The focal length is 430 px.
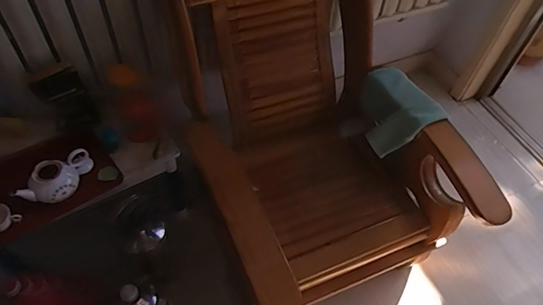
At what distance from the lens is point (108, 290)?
1257 millimetres

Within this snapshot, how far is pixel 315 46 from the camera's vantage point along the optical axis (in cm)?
142.0

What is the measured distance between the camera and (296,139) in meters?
1.500

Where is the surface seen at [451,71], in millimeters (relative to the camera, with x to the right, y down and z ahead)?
(886, -401, 2089)

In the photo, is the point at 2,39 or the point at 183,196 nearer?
the point at 2,39

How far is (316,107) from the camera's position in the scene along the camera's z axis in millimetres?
1502

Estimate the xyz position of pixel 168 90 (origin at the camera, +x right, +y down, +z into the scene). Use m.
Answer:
(-0.328, -0.198, 1.369)

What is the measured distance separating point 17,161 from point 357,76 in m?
1.126

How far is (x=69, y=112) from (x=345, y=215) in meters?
0.954

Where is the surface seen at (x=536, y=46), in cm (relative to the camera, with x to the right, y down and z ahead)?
(142.2, -57.1, 226.7)

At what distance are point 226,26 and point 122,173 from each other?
54.8 centimetres

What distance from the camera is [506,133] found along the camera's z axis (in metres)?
2.114

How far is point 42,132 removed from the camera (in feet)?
4.531

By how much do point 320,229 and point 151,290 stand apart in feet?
1.720

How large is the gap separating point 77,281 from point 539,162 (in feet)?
6.547

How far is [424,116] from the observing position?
121.3 centimetres

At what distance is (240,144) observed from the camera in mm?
1467

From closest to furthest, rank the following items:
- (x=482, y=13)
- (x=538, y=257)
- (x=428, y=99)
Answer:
(x=428, y=99) → (x=538, y=257) → (x=482, y=13)

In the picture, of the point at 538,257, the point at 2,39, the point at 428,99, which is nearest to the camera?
the point at 2,39

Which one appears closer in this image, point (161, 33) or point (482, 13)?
point (161, 33)

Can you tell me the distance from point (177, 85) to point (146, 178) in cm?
30.7

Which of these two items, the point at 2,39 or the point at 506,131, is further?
the point at 506,131

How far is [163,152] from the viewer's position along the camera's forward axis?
4.516 ft
